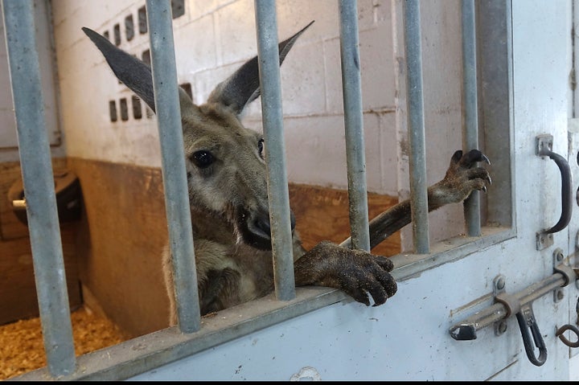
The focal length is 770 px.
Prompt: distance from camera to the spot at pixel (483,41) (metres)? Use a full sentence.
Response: From the viewpoint of this photo, the spot at pixel (483,41) is 1.18 m away.

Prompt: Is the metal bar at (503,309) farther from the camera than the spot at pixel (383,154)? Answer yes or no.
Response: no

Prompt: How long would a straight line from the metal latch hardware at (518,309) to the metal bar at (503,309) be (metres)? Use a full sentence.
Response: The distance separating the metal latch hardware at (518,309) and the metal bar at (503,309) is roughly 0.03 m.

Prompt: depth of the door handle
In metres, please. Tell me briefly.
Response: The door handle sits 1.20 m from the camera.

